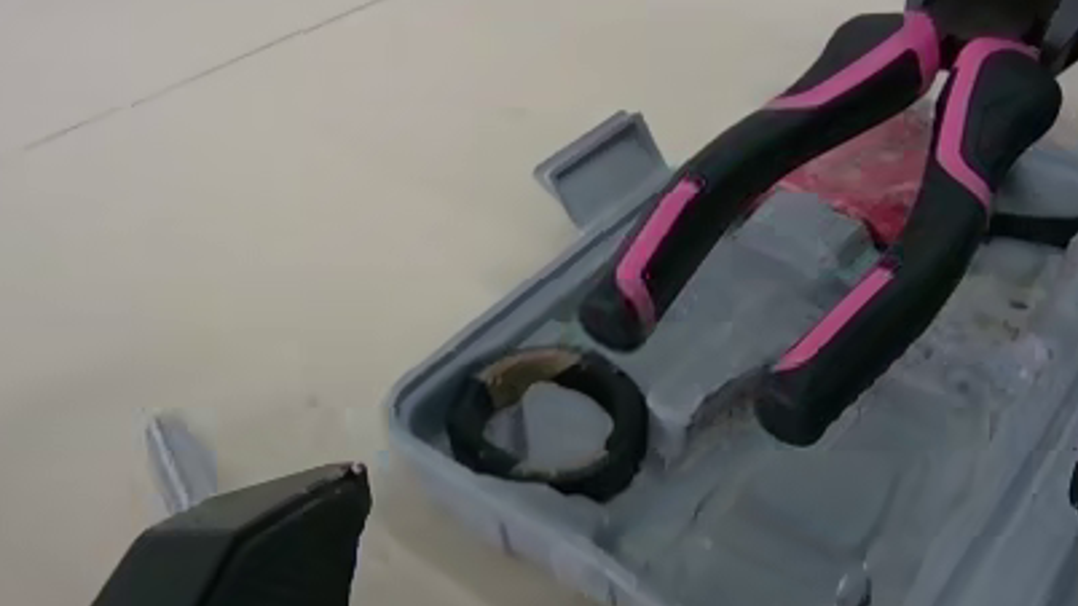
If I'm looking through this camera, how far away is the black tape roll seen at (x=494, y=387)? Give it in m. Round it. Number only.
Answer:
0.24
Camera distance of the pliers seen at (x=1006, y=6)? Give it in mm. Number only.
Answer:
226
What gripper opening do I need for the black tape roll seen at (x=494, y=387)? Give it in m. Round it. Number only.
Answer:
0.05
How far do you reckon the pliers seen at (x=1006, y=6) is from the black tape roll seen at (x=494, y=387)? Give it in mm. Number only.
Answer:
142
